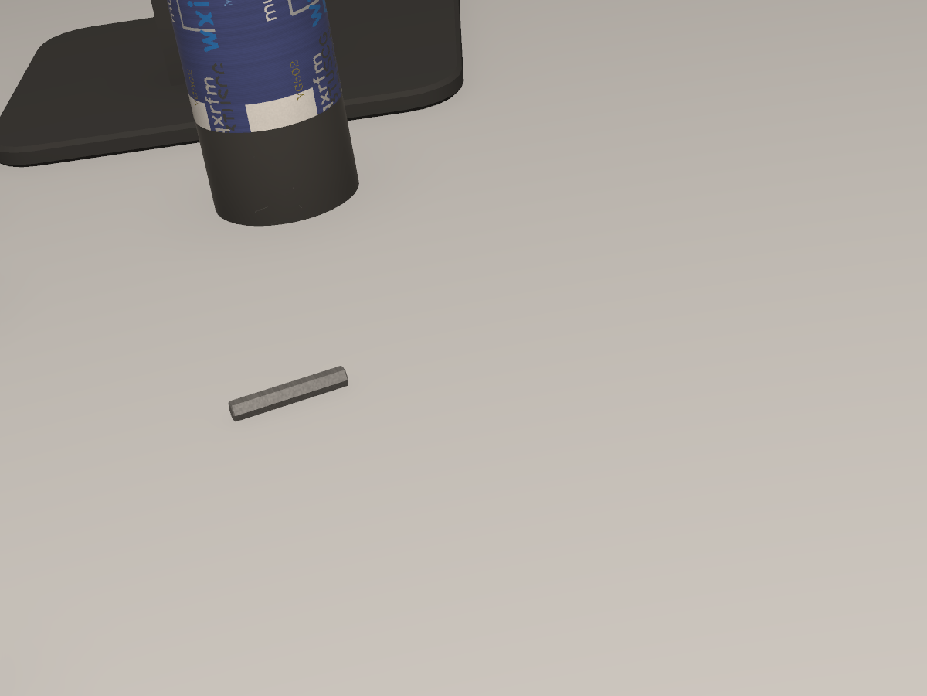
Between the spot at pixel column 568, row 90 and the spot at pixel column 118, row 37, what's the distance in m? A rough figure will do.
0.26 m
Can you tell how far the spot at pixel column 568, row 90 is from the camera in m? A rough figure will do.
0.81 m
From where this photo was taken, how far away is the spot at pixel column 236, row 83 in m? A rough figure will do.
0.70 m
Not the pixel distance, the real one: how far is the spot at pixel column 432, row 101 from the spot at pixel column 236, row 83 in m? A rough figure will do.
0.14 m
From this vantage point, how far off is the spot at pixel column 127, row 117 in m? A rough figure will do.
0.84 m
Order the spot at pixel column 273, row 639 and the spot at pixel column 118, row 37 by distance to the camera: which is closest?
The spot at pixel column 273, row 639
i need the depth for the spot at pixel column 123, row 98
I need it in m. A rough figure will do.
0.86 m
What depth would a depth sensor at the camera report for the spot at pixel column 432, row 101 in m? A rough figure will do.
0.82 m
